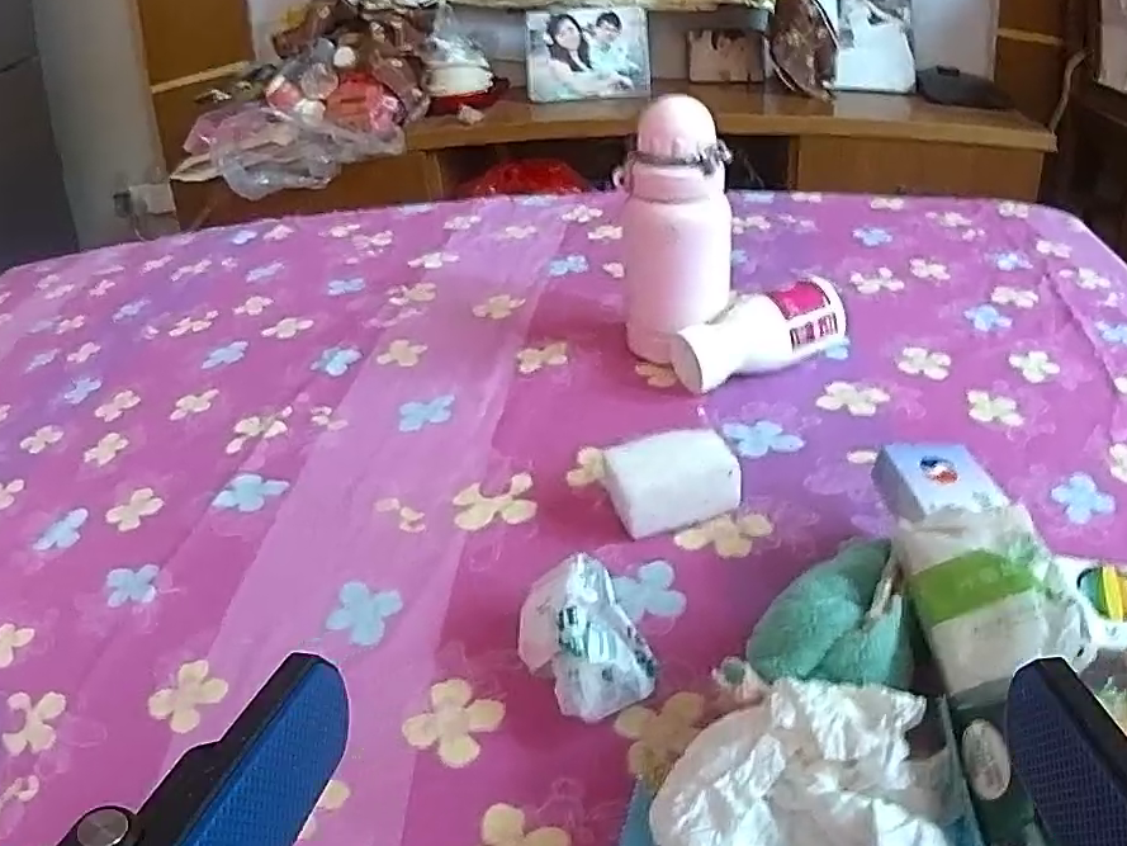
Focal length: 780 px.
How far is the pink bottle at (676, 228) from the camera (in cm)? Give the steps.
Real size ≈ 6.5 cm
Opposite edges: (624, 231), (730, 226)
Size in the image = sqrt((730 - 624)^2 + (231 - 226)^2) = 106 px
Depth = focal length * real size / size in the image = 780 * 6.5 / 106 = 47.8 cm
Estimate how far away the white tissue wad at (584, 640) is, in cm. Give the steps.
Real size ≈ 4.4 cm
Opposite edges: (531, 670), (628, 616)
Size in the image = sqrt((628 - 531)^2 + (670 - 616)^2) = 111 px
Depth = focal length * real size / size in the image = 780 * 4.4 / 111 = 30.9 cm
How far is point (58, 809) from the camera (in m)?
0.23
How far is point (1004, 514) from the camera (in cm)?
27.9
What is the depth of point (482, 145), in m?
1.46
